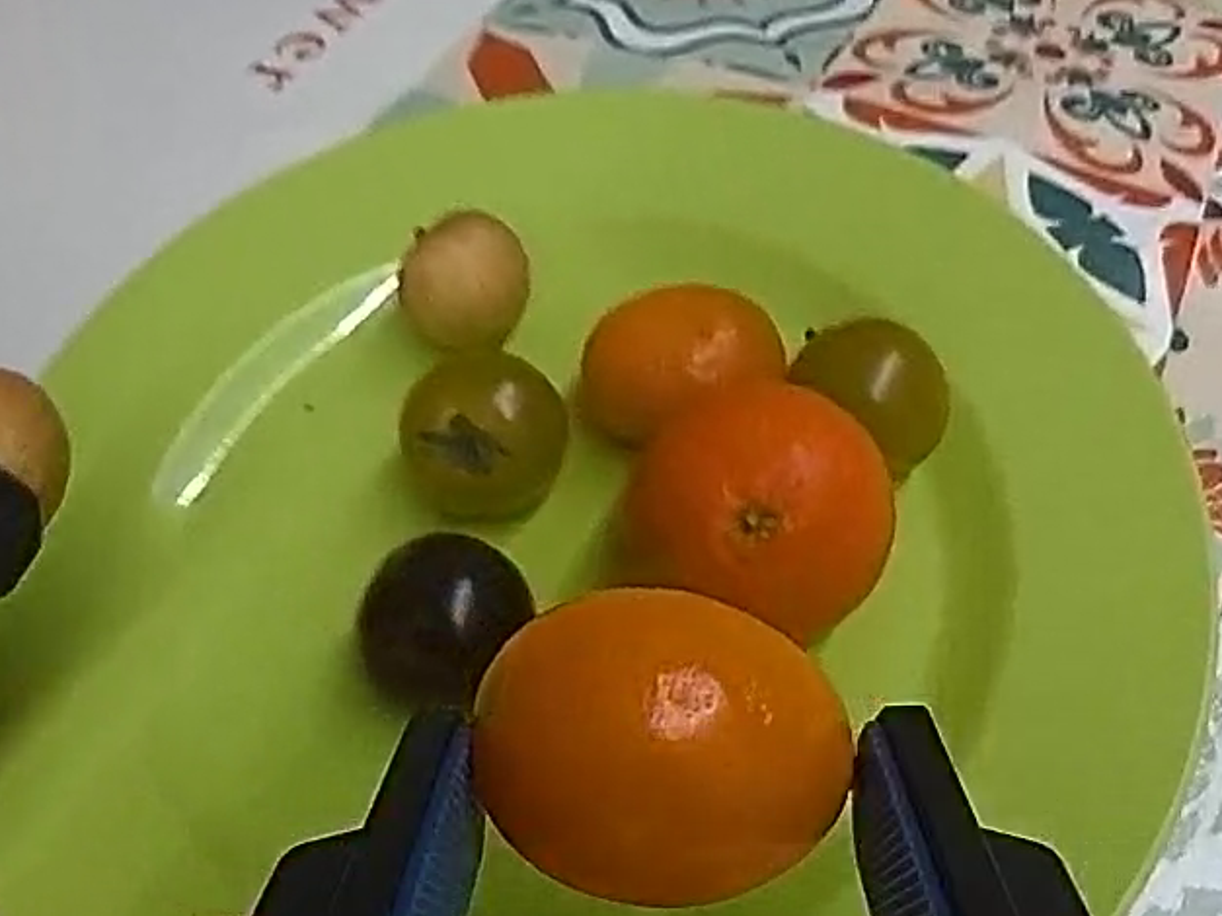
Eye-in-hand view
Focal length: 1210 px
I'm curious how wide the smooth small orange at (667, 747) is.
About 0.035m
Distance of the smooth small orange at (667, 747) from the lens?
About 0.102m
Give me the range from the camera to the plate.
About 0.187m
